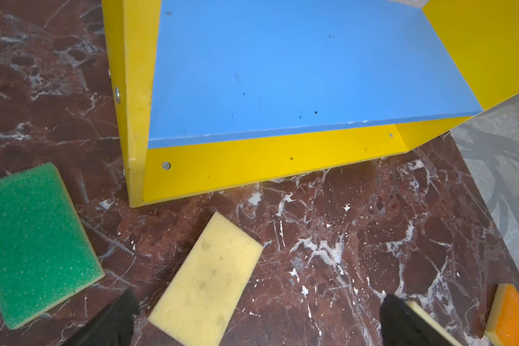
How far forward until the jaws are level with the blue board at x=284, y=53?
21.2 centimeters
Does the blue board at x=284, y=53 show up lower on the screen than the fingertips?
No
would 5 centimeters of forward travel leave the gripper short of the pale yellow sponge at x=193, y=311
Yes
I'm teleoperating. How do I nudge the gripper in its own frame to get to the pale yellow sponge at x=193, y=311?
Left 5.9 centimeters, then down 14.1 centimeters, then forward 10.0 centimeters
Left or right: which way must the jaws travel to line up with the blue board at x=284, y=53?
Right
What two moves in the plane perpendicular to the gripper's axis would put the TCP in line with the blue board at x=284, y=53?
Right 3.1 centimeters, then up 6.5 centimeters
